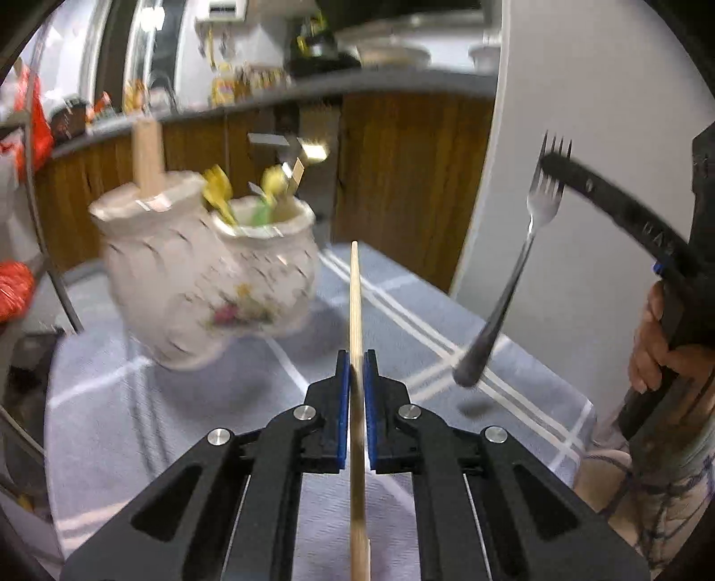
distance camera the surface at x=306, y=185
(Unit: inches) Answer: 30.8 inches
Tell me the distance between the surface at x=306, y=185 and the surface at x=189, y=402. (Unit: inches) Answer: 29.2 inches
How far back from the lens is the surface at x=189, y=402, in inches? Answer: 6.4 inches
